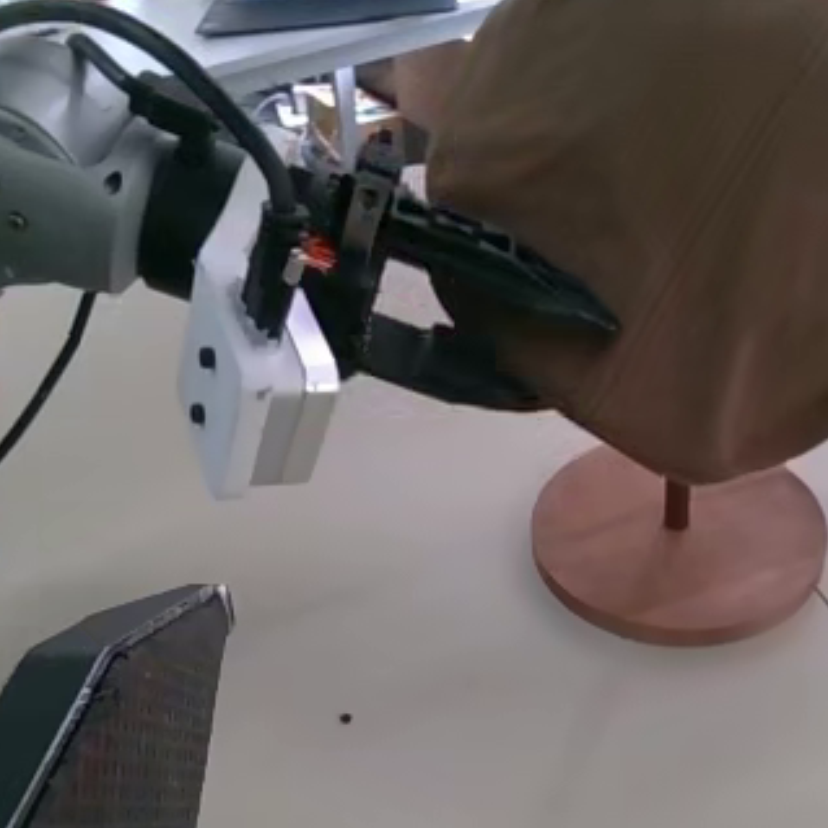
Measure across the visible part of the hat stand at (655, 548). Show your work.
True size ~ 13.5 cm
Edge pixels: (533, 534), (822, 568)
Size in pixels = sqrt((822 - 533)**2 + (568 - 534)**2) = 291 px
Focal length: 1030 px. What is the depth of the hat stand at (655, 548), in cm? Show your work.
Depth = focal length * true size / size in pixels = 1030 * 13.5 / 291 = 47.8 cm
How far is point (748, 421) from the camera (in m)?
0.355
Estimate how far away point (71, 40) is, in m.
0.286
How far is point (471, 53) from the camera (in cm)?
34.3
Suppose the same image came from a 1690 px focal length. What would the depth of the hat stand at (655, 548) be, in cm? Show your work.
Depth = focal length * true size / size in pixels = 1690 * 13.5 / 291 = 78.4 cm
